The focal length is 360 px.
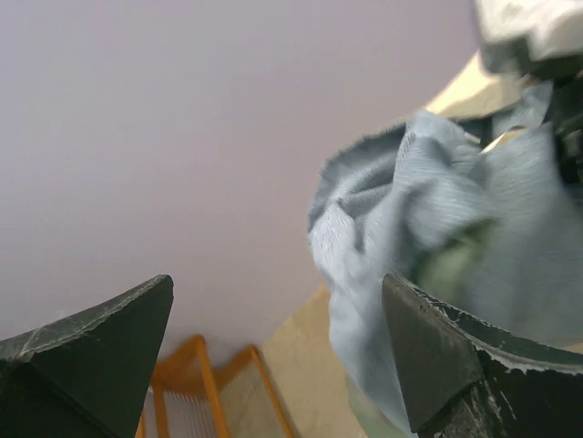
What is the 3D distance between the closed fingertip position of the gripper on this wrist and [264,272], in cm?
64.1

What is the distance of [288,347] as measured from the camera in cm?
80.6

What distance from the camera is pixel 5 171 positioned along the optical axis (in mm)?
497

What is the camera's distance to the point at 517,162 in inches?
7.35

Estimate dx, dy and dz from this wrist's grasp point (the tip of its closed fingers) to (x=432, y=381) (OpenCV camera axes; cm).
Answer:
(4.6, 1.9, -5.2)

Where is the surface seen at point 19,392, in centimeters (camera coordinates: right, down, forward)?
(-5.1, 3.2, 6.5)

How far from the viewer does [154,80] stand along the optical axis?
538 millimetres

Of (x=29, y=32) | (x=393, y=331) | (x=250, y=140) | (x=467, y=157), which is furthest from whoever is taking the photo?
(x=250, y=140)

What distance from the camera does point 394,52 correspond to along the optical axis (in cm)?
70.9

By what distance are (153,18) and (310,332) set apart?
656 mm

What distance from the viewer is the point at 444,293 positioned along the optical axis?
6.68 inches

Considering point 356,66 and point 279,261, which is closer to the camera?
point 356,66

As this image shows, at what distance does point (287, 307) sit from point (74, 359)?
79.0cm

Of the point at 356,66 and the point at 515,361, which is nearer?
the point at 515,361

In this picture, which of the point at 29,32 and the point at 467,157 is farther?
the point at 29,32

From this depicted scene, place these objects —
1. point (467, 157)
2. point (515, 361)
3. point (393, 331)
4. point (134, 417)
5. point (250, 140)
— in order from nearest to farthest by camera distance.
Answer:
point (515, 361)
point (134, 417)
point (393, 331)
point (467, 157)
point (250, 140)

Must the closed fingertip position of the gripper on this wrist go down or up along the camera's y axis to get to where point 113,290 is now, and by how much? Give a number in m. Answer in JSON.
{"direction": "down", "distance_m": 0.100}

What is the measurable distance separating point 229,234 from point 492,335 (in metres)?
0.647

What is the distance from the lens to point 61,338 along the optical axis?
0.264ft

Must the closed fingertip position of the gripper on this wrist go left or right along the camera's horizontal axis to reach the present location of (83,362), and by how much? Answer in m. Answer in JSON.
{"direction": "left", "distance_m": 0.043}

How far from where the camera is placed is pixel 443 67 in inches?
30.57

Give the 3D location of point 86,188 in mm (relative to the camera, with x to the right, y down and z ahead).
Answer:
(-330, -53, 554)

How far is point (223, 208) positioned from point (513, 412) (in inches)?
25.29

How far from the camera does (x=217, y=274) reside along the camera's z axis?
2.389 ft

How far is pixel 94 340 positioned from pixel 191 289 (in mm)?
655

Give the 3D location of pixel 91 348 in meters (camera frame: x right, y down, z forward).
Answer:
(-0.051, 0.031, 0.088)

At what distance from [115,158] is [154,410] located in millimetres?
488
